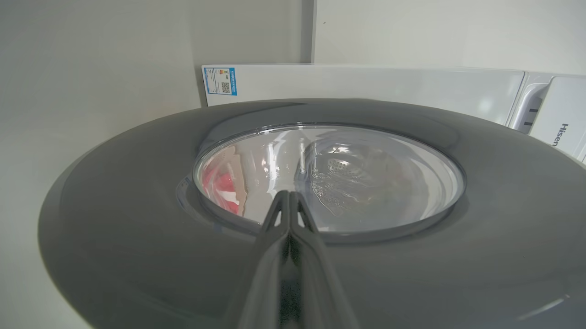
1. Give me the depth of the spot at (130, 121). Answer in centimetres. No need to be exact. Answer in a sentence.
Along the camera's viewing axis, the spot at (130, 121) is 45 cm out.
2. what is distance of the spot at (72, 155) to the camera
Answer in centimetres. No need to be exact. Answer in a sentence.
The distance between the lens and the spot at (72, 155) is 36 cm.
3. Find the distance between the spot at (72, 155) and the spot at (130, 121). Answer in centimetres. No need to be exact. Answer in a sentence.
The actual distance between the spot at (72, 155) and the spot at (130, 121) is close to 12 cm.
